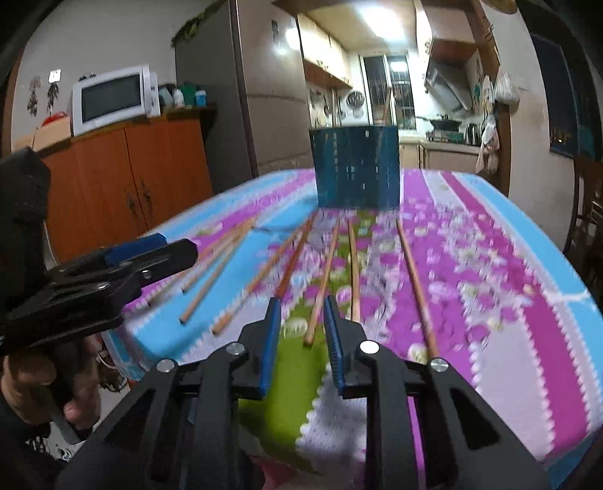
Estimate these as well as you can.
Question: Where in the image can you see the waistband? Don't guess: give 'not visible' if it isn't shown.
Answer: not visible

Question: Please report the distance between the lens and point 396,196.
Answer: 0.345 m

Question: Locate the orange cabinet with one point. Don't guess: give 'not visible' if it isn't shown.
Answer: 124,177

